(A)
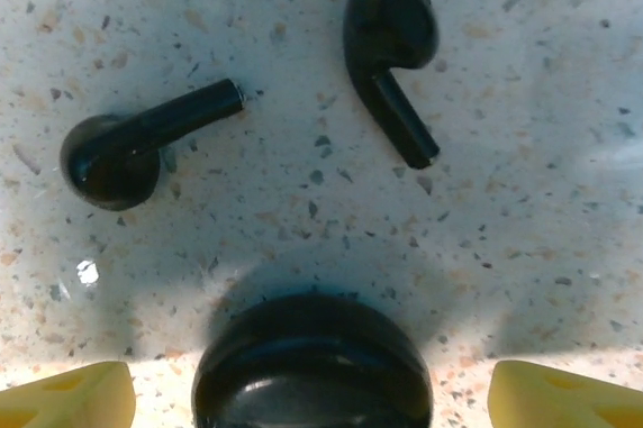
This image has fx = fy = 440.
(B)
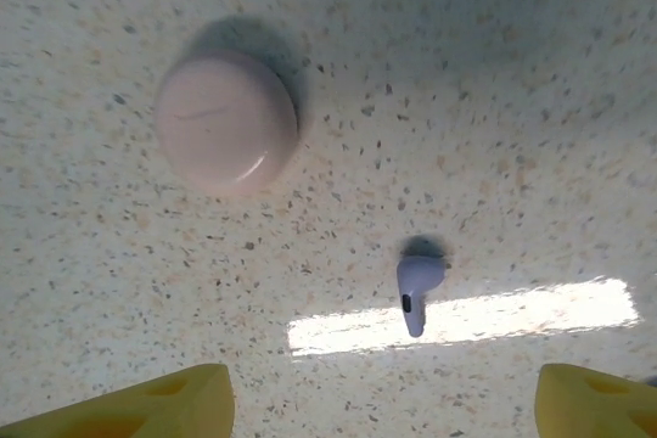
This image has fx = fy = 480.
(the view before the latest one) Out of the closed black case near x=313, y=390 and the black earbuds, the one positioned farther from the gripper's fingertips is the black earbuds.
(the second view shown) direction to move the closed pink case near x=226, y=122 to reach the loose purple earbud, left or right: right
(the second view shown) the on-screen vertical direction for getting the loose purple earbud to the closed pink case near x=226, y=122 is up
